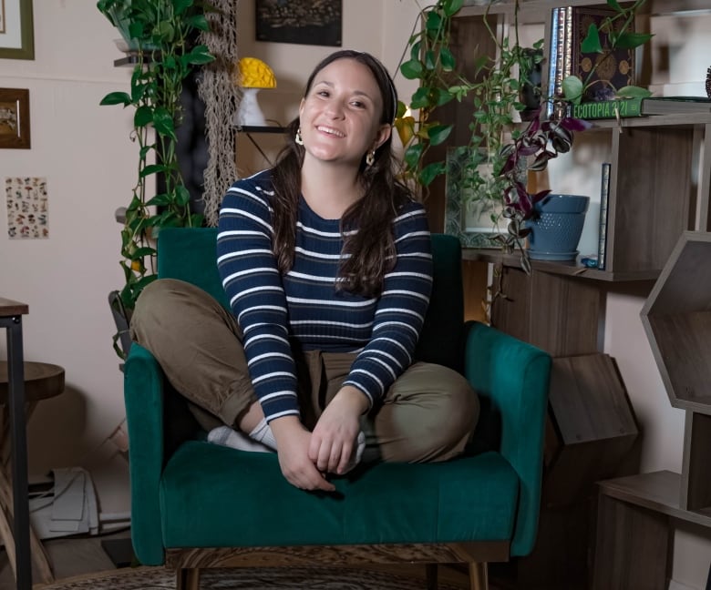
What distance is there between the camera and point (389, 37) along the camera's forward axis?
3.16m

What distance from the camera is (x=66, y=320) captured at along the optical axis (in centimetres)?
279

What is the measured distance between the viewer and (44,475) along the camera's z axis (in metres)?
2.81

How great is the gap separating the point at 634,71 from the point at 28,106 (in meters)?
1.62

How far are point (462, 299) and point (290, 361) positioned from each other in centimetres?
60

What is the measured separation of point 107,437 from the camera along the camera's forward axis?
113 inches

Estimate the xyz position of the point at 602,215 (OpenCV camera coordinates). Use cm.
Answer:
(55, -18, 213)

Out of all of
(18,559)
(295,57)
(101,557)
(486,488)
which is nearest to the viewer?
(486,488)

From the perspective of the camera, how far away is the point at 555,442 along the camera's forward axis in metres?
2.28

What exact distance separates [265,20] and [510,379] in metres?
1.67

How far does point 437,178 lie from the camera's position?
8.93ft

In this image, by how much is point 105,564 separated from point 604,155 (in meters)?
1.68

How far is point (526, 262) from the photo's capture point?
2238 mm

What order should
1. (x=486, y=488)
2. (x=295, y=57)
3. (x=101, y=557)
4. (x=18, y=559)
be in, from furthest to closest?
(x=295, y=57) → (x=101, y=557) → (x=18, y=559) → (x=486, y=488)

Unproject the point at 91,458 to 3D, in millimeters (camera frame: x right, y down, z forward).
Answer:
(-789, 489, 2863)

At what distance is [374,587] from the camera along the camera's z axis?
2.35m

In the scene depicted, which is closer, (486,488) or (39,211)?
(486,488)

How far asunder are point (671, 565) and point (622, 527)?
0.85 feet

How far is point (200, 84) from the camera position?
101 inches

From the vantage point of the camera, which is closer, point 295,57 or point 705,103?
point 705,103

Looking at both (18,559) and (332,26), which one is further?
(332,26)

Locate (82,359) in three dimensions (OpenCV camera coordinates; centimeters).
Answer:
(-80, 19, 282)

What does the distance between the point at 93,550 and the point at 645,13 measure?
6.61 ft
